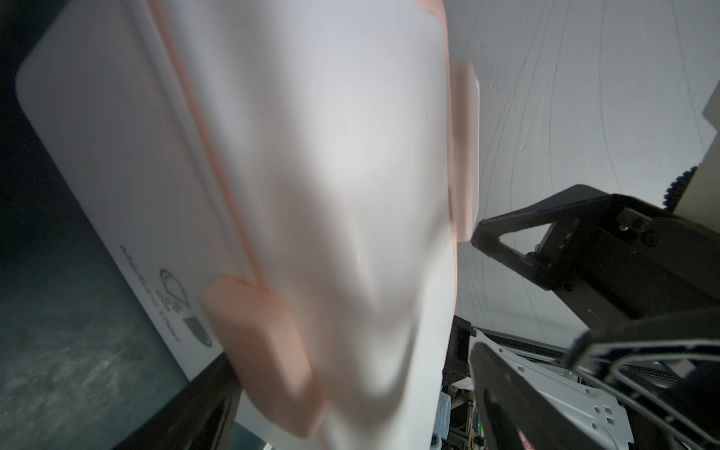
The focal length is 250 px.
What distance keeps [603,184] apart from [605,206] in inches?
15.54

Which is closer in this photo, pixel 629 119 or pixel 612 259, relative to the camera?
pixel 612 259

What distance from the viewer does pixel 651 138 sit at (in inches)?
15.45

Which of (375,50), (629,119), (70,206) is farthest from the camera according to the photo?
(629,119)

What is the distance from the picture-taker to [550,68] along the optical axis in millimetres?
422

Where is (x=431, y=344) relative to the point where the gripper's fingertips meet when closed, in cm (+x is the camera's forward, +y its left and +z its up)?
(3.2, -3.7, -0.9)

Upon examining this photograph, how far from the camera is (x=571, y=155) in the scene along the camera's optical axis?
44.4 centimetres

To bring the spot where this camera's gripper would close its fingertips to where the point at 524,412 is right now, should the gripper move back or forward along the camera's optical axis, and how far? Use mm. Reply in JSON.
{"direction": "back", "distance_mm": 29}

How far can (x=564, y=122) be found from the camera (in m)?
0.435

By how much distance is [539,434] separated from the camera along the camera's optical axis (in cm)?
6.1

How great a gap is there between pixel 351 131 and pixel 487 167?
53.1 cm

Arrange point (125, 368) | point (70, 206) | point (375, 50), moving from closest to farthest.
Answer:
point (375, 50) < point (70, 206) < point (125, 368)

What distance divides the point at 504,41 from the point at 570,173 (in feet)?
0.817

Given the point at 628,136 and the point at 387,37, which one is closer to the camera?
the point at 387,37

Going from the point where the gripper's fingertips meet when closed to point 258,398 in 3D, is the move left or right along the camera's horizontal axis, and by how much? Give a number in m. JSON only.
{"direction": "left", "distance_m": 0.033}

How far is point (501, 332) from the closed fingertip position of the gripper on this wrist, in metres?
0.661

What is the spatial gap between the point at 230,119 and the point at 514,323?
716mm

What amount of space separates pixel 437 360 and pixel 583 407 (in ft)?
1.074

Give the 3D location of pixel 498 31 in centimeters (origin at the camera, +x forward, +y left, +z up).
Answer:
(43.8, -24.6, 30.5)

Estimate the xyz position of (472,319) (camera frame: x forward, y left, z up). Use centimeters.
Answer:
(64.1, -29.4, -23.9)

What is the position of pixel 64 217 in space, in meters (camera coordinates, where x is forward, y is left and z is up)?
(0.117, 0.136, 0.001)

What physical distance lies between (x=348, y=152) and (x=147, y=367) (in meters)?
0.179

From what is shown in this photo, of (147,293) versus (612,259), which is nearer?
(147,293)

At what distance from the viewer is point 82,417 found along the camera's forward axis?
0.126m

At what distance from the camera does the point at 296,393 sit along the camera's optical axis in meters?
0.074

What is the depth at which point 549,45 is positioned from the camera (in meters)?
0.414

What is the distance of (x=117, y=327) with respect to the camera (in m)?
0.136
